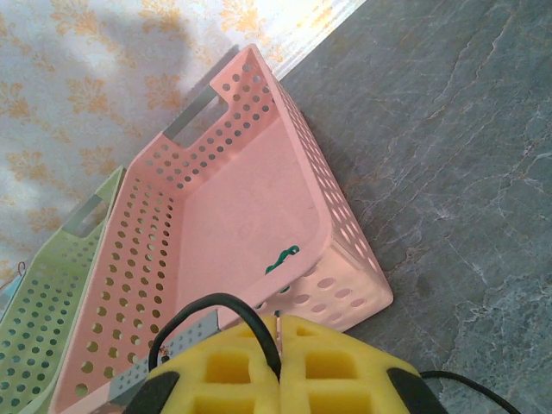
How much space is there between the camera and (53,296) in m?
0.465

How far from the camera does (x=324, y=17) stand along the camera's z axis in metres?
0.431

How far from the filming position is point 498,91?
216 millimetres

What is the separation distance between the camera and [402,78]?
0.954 ft

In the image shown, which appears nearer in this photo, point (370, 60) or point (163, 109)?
point (370, 60)

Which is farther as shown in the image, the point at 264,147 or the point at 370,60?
the point at 264,147

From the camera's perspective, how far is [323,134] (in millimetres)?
321

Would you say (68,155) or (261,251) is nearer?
(261,251)

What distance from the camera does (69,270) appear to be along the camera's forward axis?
0.498 meters

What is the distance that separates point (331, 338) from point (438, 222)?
0.146m

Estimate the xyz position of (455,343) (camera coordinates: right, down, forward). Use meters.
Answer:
(0.082, 0.065, 0.156)

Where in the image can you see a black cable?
(226, 302)

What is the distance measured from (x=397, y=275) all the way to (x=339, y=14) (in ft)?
1.216

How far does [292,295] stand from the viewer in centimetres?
15.3

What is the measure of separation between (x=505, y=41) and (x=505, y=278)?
0.177 m

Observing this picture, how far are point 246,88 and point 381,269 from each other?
0.252 m

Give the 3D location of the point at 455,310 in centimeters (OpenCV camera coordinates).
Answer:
(8.6, 5.2, 16.4)

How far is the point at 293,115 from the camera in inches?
9.81
